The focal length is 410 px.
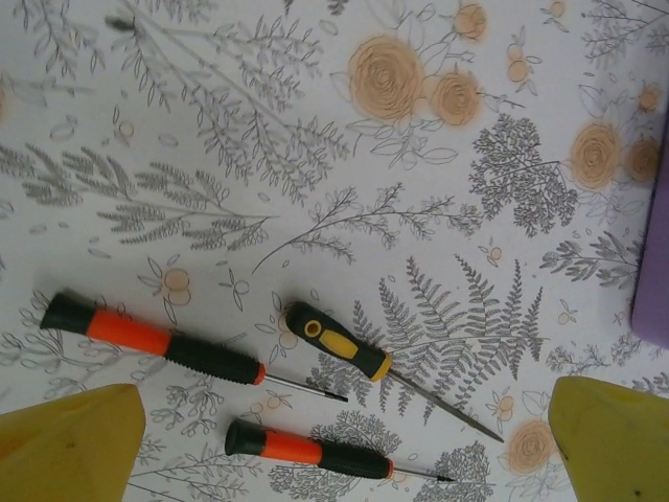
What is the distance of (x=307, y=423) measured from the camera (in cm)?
21.7

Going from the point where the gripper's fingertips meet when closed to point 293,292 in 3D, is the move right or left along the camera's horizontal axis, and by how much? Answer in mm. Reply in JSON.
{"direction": "left", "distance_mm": 24}

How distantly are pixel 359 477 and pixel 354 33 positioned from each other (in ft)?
0.78

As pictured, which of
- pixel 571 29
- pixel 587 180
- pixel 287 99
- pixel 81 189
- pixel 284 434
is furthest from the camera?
pixel 587 180

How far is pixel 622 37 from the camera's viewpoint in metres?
0.24

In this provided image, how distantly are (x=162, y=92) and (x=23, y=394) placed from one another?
14.2cm

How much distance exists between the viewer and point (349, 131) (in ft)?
0.65

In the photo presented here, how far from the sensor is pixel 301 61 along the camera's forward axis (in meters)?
0.19

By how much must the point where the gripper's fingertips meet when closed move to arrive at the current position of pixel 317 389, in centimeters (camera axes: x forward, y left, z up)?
(11.5, 1.3, -3.7)

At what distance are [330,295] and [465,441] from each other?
13.5 centimetres

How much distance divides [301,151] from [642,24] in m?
0.23

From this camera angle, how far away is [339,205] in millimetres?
203

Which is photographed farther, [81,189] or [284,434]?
[284,434]

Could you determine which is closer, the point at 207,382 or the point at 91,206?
the point at 91,206

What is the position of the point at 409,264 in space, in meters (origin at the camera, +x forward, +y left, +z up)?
(0.221, -0.039, -0.007)

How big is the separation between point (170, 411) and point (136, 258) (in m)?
0.07

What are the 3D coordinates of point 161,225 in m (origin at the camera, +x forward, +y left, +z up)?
(0.179, 0.078, 0.012)

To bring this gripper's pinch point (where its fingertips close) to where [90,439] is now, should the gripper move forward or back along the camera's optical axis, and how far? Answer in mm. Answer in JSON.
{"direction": "back", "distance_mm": 17}

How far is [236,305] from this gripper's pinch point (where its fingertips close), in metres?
0.11

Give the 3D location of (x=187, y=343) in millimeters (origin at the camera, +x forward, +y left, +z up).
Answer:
(183, 68, -41)

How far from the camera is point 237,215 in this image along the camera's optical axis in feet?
0.62

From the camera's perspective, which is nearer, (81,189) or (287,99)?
(81,189)

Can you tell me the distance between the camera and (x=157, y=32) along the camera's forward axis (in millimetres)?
167

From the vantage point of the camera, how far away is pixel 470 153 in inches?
8.76

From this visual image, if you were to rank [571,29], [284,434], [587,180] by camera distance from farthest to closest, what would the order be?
[587,180] > [571,29] > [284,434]

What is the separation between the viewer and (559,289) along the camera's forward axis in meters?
0.26

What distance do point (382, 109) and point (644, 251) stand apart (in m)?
0.21
